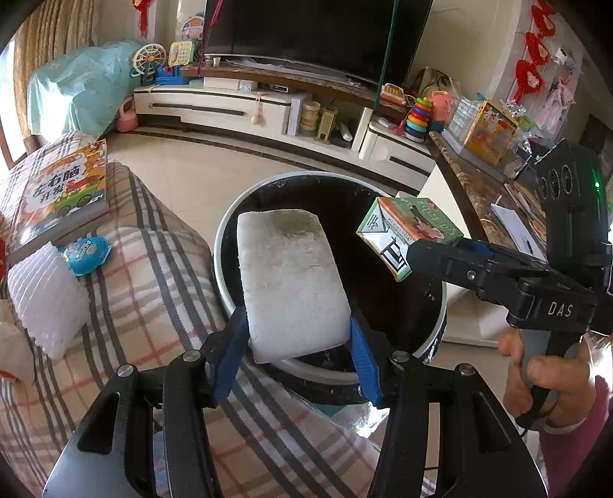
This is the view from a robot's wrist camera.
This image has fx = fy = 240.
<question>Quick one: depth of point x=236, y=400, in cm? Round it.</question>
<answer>Close to 12 centimetres.</answer>
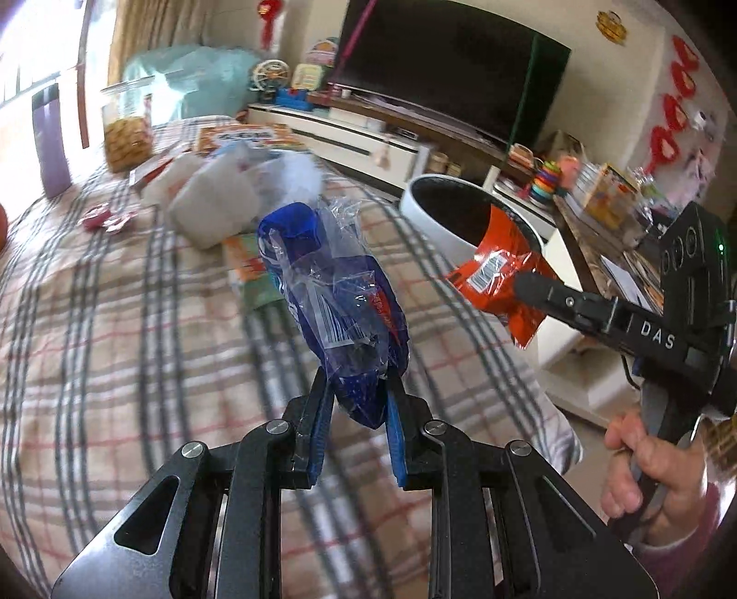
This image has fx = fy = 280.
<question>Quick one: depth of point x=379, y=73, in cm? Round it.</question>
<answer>Close to 119 centimetres.</answer>
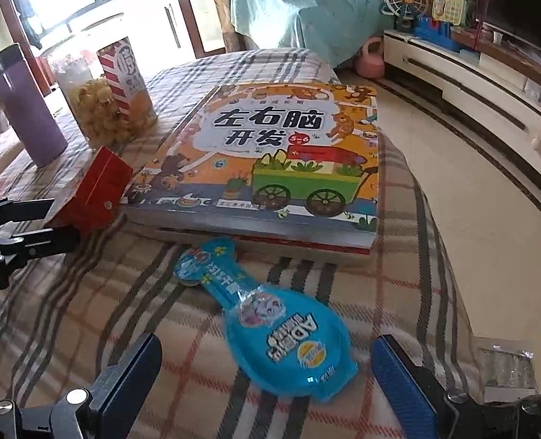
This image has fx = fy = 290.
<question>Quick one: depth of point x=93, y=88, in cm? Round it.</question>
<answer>Close to 25 centimetres.</answer>
